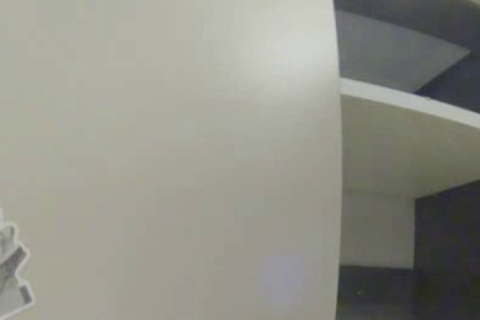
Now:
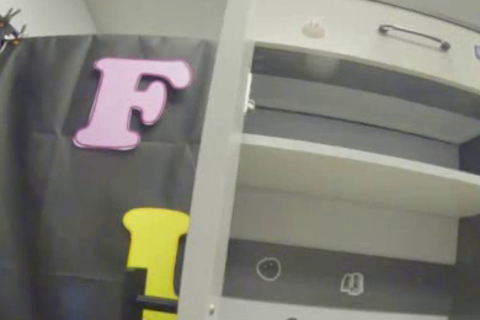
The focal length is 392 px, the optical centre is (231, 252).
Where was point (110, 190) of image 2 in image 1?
out of view
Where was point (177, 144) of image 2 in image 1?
hidden
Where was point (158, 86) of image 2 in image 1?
hidden
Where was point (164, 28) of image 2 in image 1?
hidden
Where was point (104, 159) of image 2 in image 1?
out of view
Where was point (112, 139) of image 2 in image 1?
out of view
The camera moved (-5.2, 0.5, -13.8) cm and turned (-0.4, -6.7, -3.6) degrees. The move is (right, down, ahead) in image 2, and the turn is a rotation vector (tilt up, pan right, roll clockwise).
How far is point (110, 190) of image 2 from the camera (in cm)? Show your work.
Same point in image 1: out of view, so can't triangulate
Depth by eye: about 84.5 cm
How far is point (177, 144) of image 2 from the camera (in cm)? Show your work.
Same point in image 1: hidden, so can't triangulate
Depth by eye: about 87.7 cm
